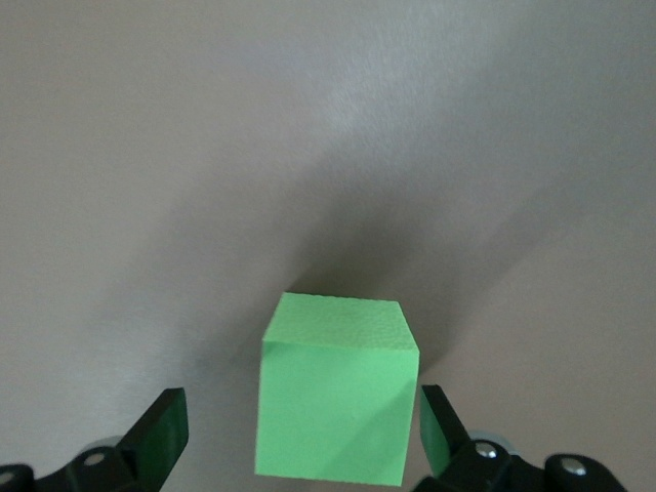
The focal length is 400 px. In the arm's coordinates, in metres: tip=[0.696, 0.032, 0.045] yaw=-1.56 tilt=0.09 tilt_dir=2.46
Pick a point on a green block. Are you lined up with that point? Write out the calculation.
Green block: pixel (340, 358)
Going straight down, the gripper lands at: (304, 391)
Error right in the picture ≈ 0.015 m
Error up in the picture ≈ 0.016 m
Picture right, in the arm's axes = (cos(yaw), sin(yaw)) = (cos(-1.56), sin(-1.56)) = (0.011, -1.000)
Picture up, in the arm's axes = (-sin(yaw), cos(yaw)) = (1.000, 0.011)
Move = error right * picture right + error up * picture up = 0.015 * (0.011, -1.000) + 0.016 * (1.000, 0.011) = (0.016, -0.015) m
Target = tip + move = (0.696, 0.032) + (0.016, -0.015) = (0.712, 0.017) m
Distance to move = sqrt(0.016^2 + (-0.015)^2) = 0.022 m
Lined up (within 0.02 m)? 0.022 >= 0.02, so no
